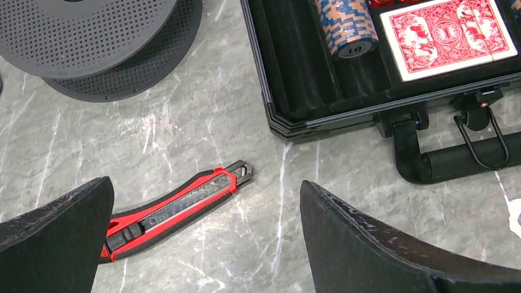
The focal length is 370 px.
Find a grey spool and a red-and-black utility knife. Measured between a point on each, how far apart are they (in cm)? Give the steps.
Grey spool: at (80, 1), depth ≈ 32.2 cm
Red-and-black utility knife: at (144, 225), depth ≈ 32.6 cm
Difference in the image plane ≈ 20.4 cm
Depth difference = 32.6 − 32.2 = 0.4 cm
Total distance = √(difference in the image plane² + depth difference²) = √(20.4² + 0.4²) = 20.4 cm
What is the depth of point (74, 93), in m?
0.376
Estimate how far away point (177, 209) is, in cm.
32.3
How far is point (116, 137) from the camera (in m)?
0.363
